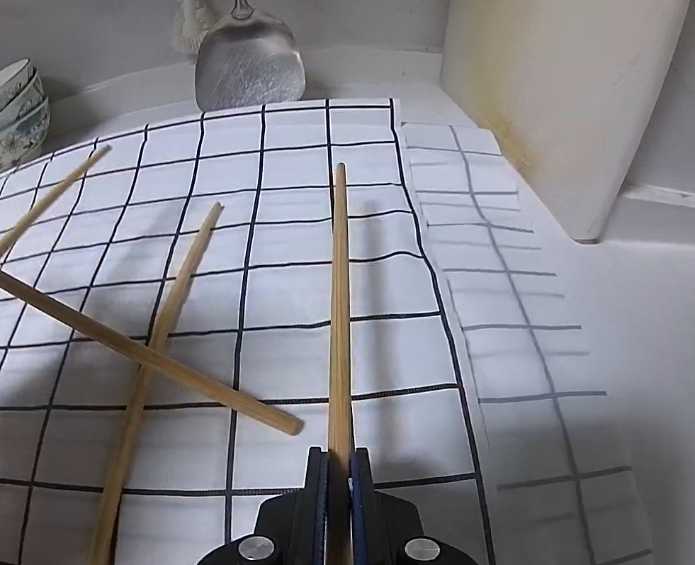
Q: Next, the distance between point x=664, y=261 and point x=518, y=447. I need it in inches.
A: 8.0
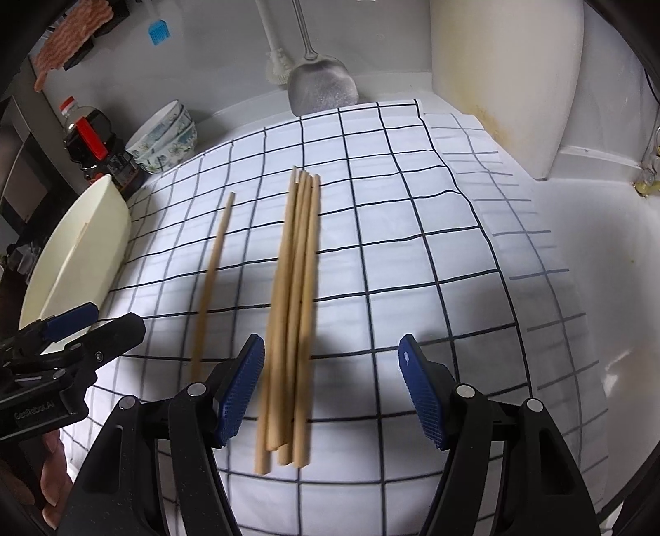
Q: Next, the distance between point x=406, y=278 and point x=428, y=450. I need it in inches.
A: 4.2
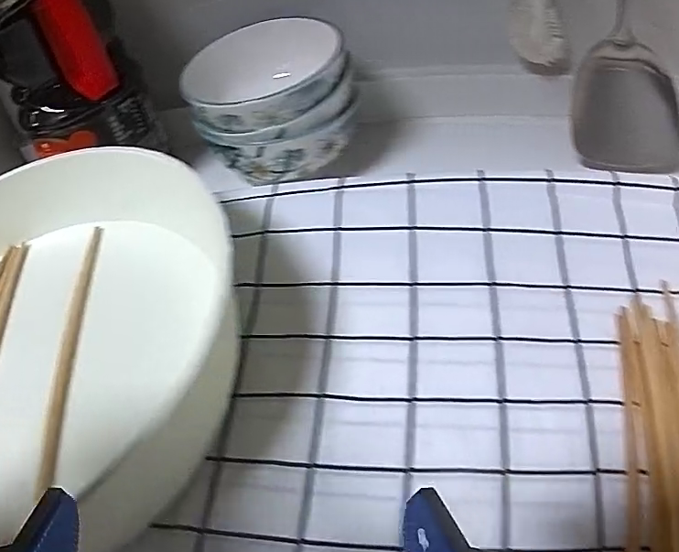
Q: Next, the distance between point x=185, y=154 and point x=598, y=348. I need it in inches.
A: 13.9
